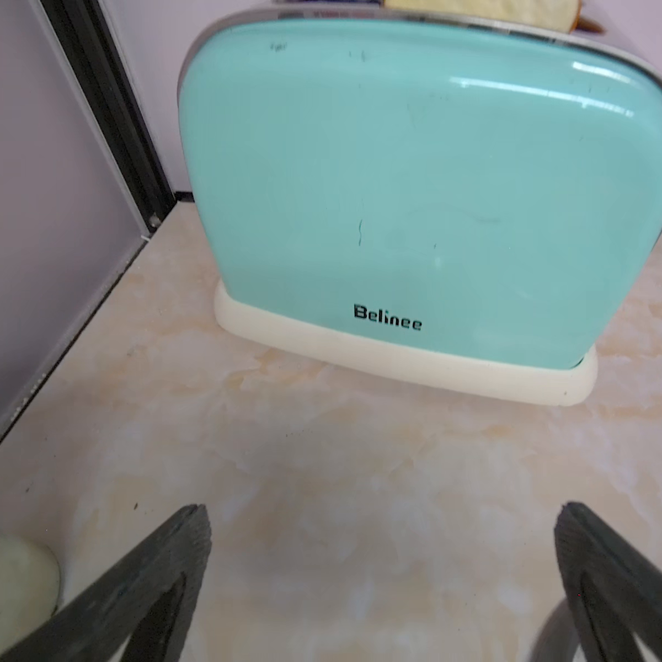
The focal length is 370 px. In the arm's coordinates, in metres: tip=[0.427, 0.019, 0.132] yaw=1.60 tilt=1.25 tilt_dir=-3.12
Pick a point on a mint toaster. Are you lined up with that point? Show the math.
Mint toaster: at (438, 169)
Where the gripper would land if lowered straight down: (370, 613)
Offset right in the picture ≈ 0.025 m
Offset up in the picture ≈ 0.123 m
Picture right, in the arm's axes = (cos(yaw), sin(yaw)) = (cos(1.60), sin(1.60)) = (-0.029, 1.000)
Picture up, in the arm's axes = (-sin(yaw), cos(yaw)) = (-1.000, -0.029)
Move = offset right × picture right + offset up × picture up = 0.025 × (-0.029, 1.000) + 0.123 × (-1.000, -0.029) = (-0.124, 0.021) m
Target = tip + move = (0.427, 0.019) + (-0.124, 0.021) = (0.303, 0.040) m
Length of the move = √((-0.124)² + 0.021²) = 0.126 m
Lined up (within 0.02 m)? 0.126 ≥ 0.02, so no
